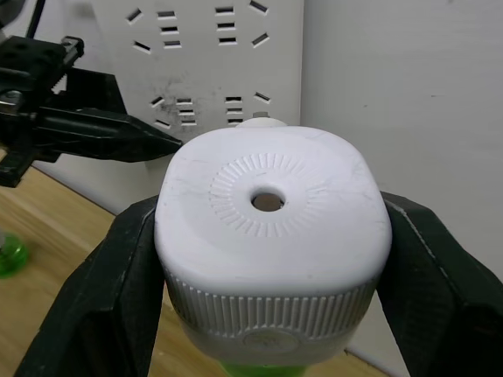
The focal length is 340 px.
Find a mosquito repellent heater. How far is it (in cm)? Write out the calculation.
Position in the image: (272, 229)
Edge pixels: (165, 279), (387, 212)
Size in the image = sqrt((387 - 165)^2 + (279 - 212)^2) = 232 px
True size ≈ 5.2 cm
Depth = focal length * true size / size in the image = 340 * 5.2 / 232 = 7.6 cm
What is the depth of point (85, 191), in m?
0.489
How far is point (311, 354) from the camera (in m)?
0.080
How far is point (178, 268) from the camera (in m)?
0.069
